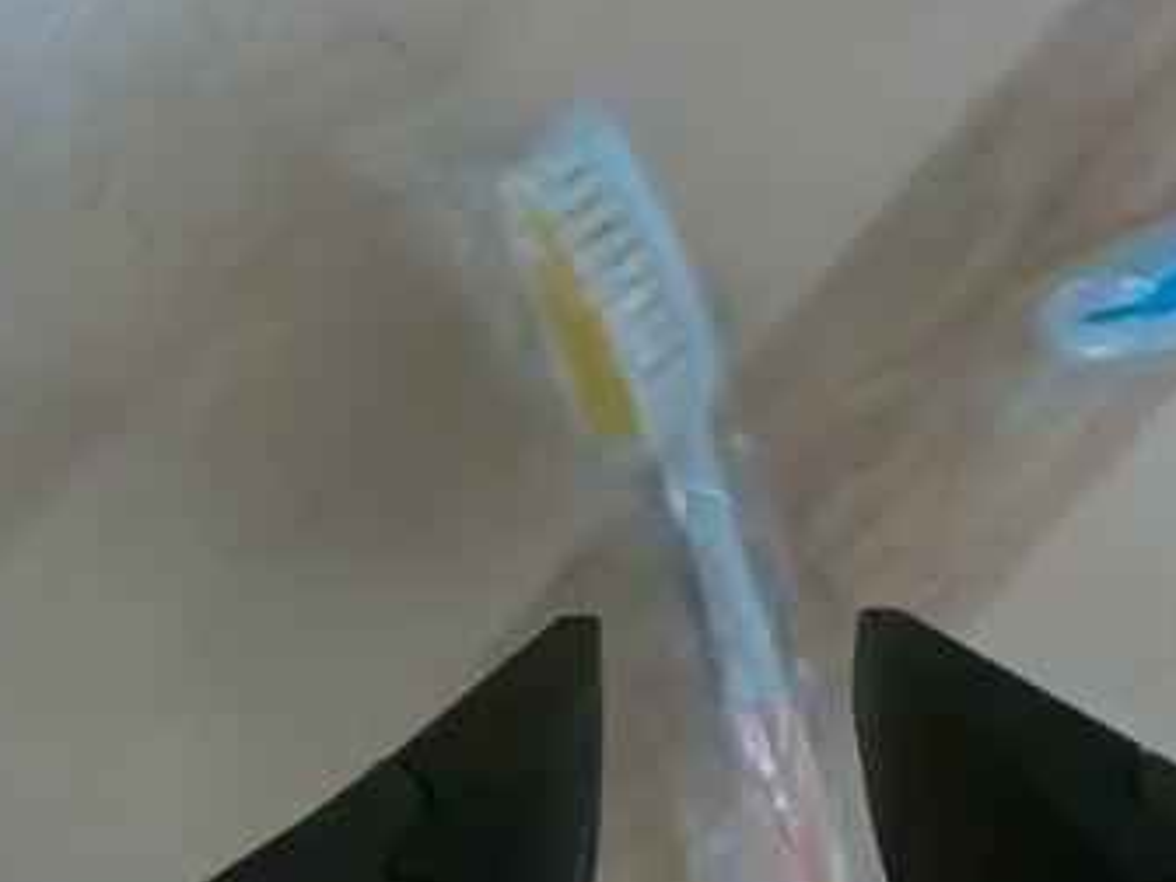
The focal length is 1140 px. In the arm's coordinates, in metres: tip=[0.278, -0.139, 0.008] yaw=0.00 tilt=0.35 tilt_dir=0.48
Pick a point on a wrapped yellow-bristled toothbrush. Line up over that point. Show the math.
Wrapped yellow-bristled toothbrush: at (631, 383)
Going straight down, the gripper lands at: (672, 594)
Gap right in the picture ≈ -0.007 m
Gap up in the picture ≈ 0.025 m
Picture right, in the arm's axes = (cos(yaw), sin(yaw)) = (cos(0.00), sin(0.00)) = (1.000, 0.000)
Picture up, in the arm's axes = (-sin(yaw), cos(yaw)) = (0.000, 1.000)
Move = gap right * picture right + gap up * picture up = -0.007 * (1.000, 0.000) + 0.025 * (0.000, 1.000) = (-0.007, 0.025) m
New position = tip + move = (0.278, -0.139) + (-0.007, 0.025) = (0.271, -0.114) m
Distance to move = sqrt((-0.007)^2 + 0.025^2) = 0.026 m
Lined up before moving (within 0.02 m)? 0.026 >= 0.02, so no
